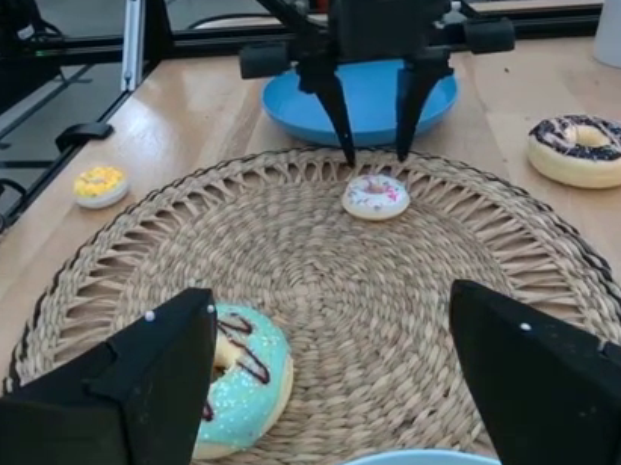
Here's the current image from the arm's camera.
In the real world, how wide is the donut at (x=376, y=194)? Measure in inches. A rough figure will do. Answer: 2 inches.
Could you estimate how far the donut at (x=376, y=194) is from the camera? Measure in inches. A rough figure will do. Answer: 14 inches.
